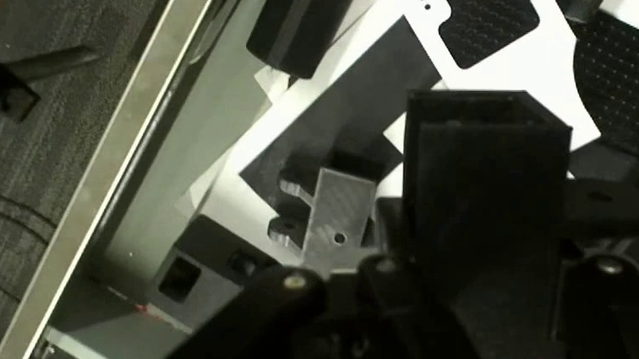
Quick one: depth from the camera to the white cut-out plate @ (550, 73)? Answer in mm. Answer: Approx. 326 mm.
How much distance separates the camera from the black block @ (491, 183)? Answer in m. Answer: Approx. 0.135 m.
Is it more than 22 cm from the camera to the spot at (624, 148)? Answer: Yes.
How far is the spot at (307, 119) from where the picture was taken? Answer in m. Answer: Approx. 0.362 m.
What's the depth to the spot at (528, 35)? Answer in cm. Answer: Approx. 32.3 cm.
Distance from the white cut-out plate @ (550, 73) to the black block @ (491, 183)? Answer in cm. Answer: Approx. 21.8 cm.
